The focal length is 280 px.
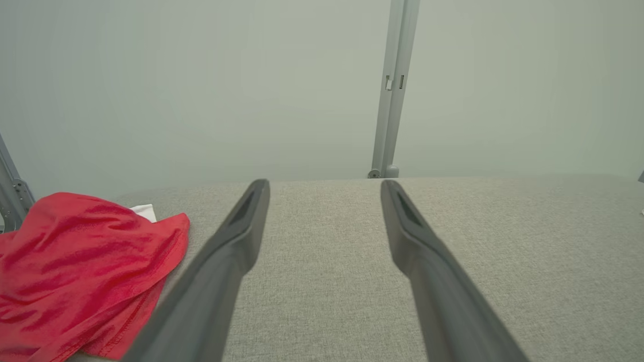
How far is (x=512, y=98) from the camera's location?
30.13 inches

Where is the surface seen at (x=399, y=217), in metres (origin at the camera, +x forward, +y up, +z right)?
(0.089, -0.011, 0.024)

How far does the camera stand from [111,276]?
0.246 m

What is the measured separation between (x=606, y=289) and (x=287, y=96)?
649 mm

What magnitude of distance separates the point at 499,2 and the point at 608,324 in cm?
70.4

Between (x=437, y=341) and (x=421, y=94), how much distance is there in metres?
0.763

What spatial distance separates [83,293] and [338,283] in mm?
228

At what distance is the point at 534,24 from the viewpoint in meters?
0.675

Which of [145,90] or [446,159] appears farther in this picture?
[446,159]

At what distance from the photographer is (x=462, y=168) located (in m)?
0.860

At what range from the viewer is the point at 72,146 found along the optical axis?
0.691 metres

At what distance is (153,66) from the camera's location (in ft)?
2.050

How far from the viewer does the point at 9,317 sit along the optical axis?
204 mm

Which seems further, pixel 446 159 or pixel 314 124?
pixel 446 159

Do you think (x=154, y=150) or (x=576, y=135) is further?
(x=576, y=135)

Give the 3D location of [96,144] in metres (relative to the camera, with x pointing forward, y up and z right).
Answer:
(0.697, 0.094, -0.588)

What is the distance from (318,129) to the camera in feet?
2.437

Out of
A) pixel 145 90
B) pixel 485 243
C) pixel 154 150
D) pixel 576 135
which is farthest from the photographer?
pixel 576 135

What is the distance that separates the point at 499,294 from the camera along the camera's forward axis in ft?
0.923

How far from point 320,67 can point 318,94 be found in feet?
0.212

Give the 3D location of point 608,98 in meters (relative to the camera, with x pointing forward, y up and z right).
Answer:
(0.791, 0.241, 0.842)

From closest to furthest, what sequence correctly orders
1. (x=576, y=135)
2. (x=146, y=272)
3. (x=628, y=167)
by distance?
(x=146, y=272) → (x=576, y=135) → (x=628, y=167)

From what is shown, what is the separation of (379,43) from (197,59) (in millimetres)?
429
